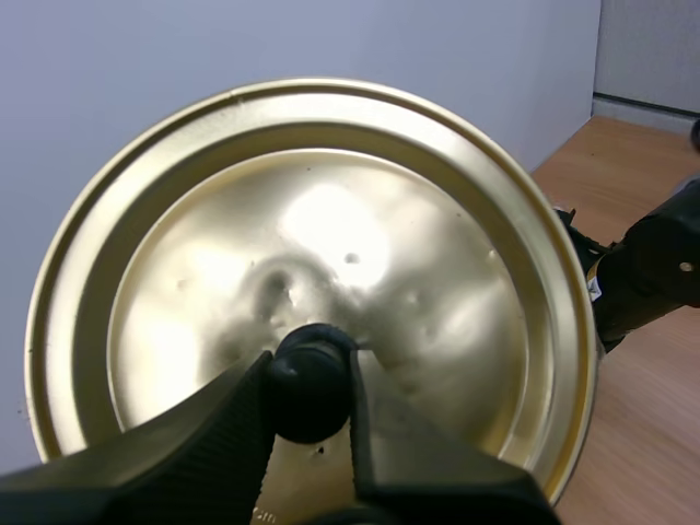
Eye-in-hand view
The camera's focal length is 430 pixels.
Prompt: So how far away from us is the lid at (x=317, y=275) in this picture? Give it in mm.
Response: 145 millimetres

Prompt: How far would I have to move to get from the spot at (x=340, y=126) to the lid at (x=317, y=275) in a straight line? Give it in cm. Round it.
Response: 5 centimetres

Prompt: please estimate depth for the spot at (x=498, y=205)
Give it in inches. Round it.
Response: 5 inches

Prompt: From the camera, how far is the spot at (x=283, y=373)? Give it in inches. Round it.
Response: 4 inches

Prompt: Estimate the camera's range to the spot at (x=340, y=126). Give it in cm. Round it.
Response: 14 centimetres

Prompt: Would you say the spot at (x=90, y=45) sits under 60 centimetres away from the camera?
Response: yes

